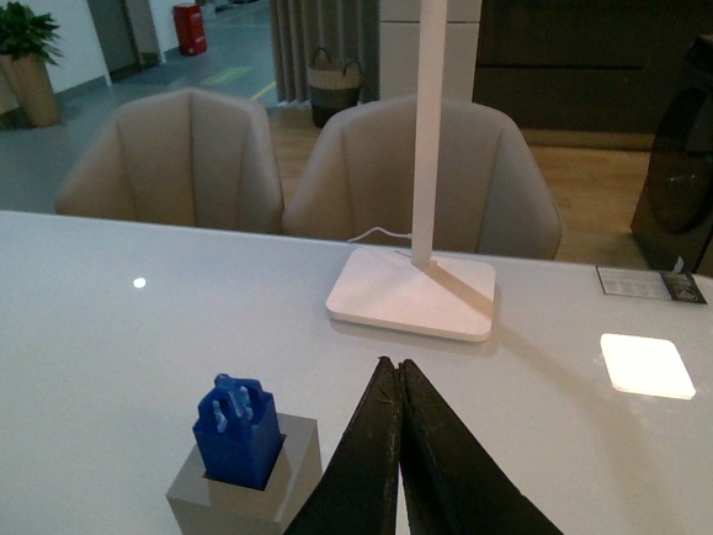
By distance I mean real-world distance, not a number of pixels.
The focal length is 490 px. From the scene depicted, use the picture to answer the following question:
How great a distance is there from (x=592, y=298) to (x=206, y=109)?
2.567 feet

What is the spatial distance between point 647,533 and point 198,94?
0.991m

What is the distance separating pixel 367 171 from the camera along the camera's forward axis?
2.975 ft

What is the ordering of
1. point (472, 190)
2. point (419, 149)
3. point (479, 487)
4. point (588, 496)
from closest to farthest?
point (479, 487)
point (588, 496)
point (419, 149)
point (472, 190)

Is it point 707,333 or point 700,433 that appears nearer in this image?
point 700,433

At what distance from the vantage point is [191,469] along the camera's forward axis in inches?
14.11

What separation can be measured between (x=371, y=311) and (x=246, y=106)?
544 mm

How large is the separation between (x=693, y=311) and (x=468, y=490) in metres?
0.716

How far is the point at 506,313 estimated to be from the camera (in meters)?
0.648

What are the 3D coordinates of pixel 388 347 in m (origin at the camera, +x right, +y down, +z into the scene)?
(0.039, 0.098, 0.604)

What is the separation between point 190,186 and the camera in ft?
3.319

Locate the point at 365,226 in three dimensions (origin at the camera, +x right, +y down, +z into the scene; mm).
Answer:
(16, -79, 936)

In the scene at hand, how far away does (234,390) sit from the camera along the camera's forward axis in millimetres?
323

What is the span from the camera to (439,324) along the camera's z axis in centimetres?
60.0

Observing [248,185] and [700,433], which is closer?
[700,433]

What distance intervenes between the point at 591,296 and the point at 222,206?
69.4cm

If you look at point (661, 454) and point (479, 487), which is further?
point (661, 454)

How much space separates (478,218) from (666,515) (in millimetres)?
568

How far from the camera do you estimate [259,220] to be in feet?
3.040

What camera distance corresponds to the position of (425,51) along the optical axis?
0.534 metres

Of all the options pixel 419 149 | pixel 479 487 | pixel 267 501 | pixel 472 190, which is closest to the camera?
pixel 479 487

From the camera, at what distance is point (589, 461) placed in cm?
46.2

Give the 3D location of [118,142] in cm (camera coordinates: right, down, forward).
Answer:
(-48.1, -25.3, 98.6)
